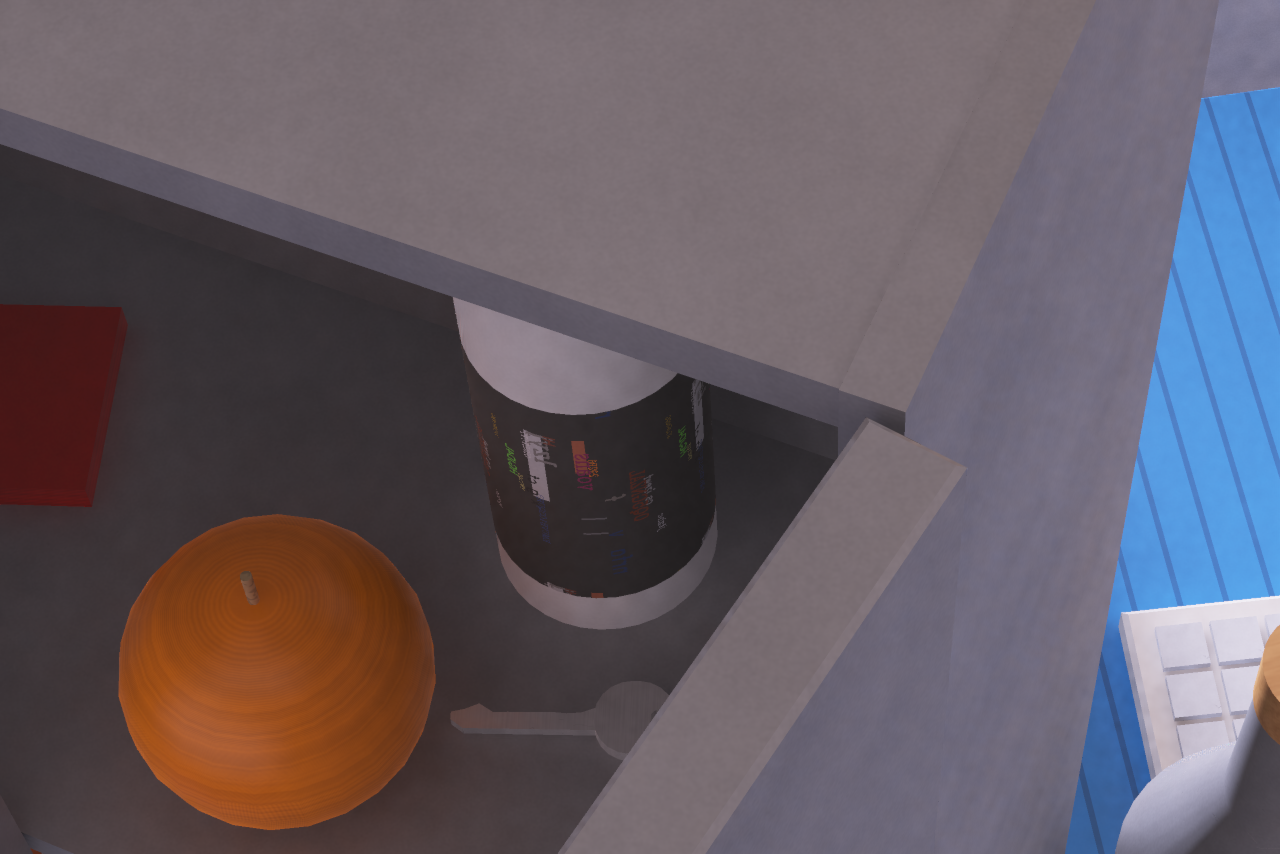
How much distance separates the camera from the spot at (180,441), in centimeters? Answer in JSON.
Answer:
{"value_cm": 69.5}
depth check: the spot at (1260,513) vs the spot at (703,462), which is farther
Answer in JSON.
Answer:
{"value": "spot at (1260,513)"}
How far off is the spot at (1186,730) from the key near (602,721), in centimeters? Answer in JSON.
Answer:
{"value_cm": 36.4}
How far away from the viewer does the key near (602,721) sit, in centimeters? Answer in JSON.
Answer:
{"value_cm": 64.4}
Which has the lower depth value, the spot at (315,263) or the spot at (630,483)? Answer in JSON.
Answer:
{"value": "spot at (630,483)"}
